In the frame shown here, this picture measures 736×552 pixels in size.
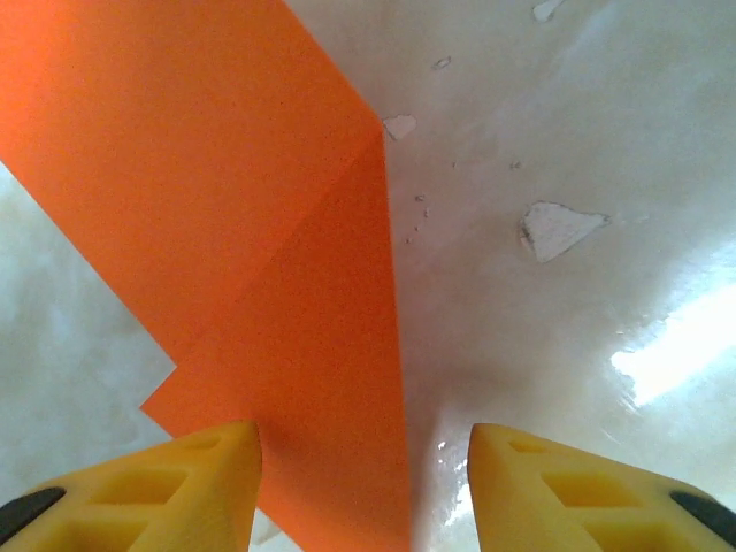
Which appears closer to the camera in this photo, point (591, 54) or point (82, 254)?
point (591, 54)

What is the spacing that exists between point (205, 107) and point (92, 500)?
98 mm

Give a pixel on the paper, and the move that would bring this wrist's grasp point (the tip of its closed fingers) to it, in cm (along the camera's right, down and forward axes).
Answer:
[230,173], offset (-3.6, -6.3, 2.9)

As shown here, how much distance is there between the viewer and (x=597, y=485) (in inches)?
2.80

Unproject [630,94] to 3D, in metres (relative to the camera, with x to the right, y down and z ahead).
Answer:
(0.055, -0.037, 0.090)

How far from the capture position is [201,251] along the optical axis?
13.0 centimetres

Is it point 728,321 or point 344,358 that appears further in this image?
point 344,358

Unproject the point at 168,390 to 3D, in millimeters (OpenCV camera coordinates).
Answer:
(-60, 35, 141)

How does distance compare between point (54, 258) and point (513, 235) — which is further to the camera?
point (54, 258)

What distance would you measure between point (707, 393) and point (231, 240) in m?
0.12

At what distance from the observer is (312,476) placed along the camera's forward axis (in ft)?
0.42

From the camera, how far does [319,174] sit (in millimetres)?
114

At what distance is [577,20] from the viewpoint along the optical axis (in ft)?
0.30

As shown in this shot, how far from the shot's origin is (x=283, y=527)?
0.445ft

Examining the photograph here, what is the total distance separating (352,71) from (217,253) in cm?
6.1

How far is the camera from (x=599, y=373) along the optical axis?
100 mm

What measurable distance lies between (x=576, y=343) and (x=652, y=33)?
6.4 cm

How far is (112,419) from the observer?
0.15 meters
